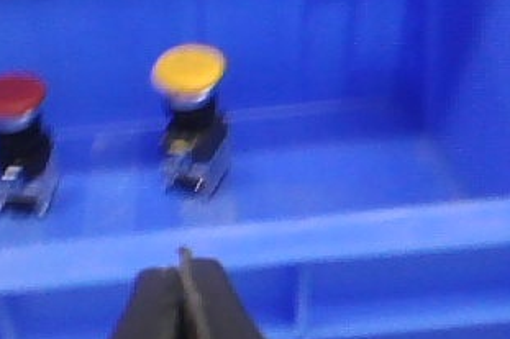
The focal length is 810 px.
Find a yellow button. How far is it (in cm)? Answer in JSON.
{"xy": [187, 69], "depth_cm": 42.8}
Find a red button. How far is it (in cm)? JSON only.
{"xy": [12, 94], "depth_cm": 42.9}
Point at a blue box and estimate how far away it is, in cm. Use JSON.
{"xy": [450, 220], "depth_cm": 18.2}
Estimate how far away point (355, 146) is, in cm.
48.7
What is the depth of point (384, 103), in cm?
52.0
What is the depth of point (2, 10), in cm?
47.7
